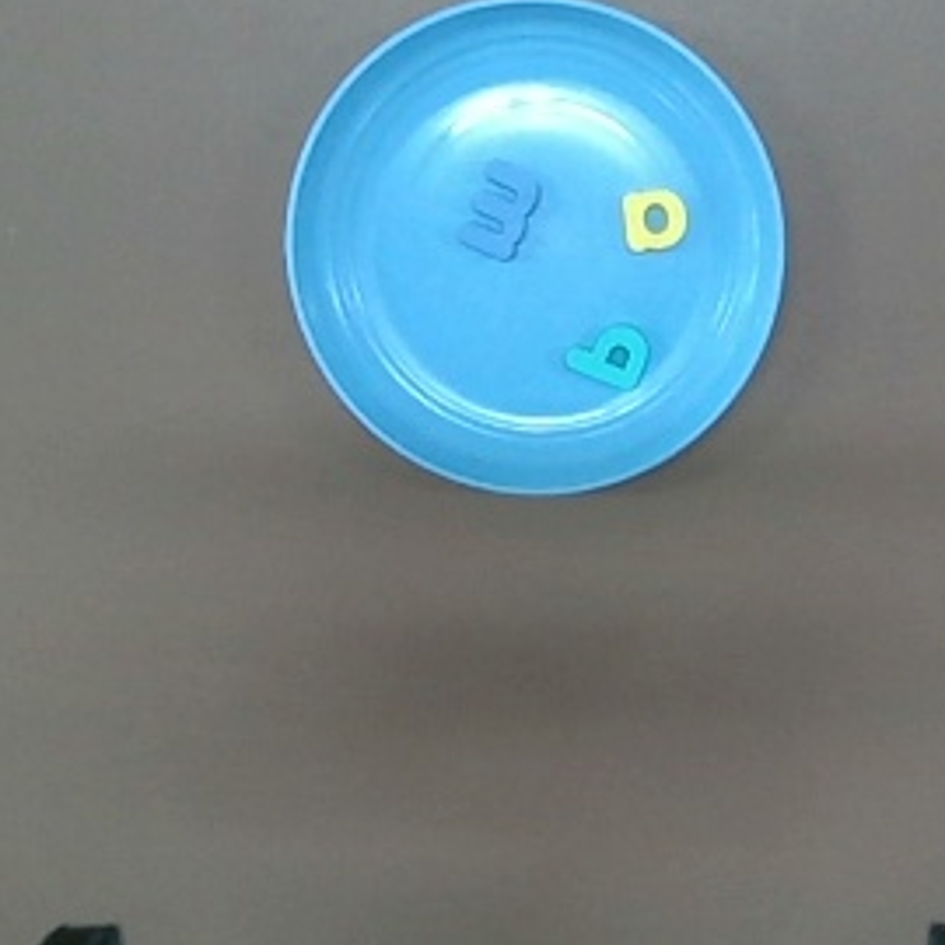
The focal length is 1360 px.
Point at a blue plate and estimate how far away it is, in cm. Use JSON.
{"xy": [407, 372], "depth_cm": 56.2}
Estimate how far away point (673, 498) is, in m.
0.583
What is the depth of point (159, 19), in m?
0.543
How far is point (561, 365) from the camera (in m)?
0.565
